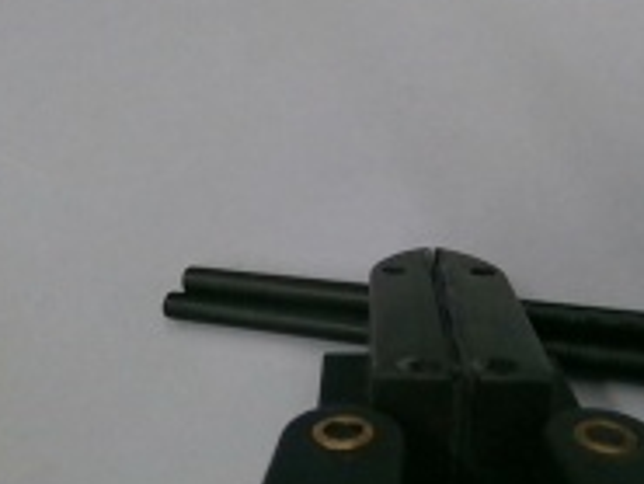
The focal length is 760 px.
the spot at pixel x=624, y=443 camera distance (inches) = 2.6
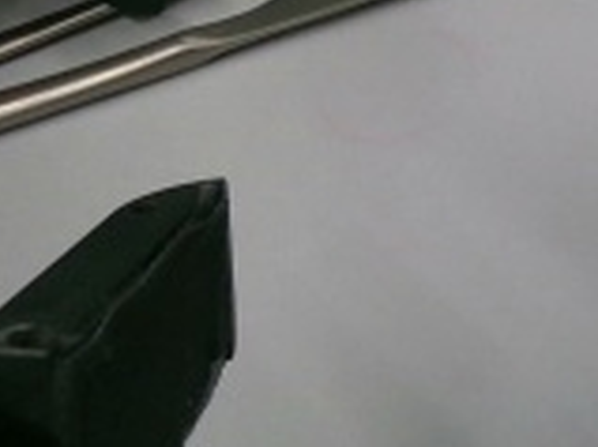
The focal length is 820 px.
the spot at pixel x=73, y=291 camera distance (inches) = 2.9
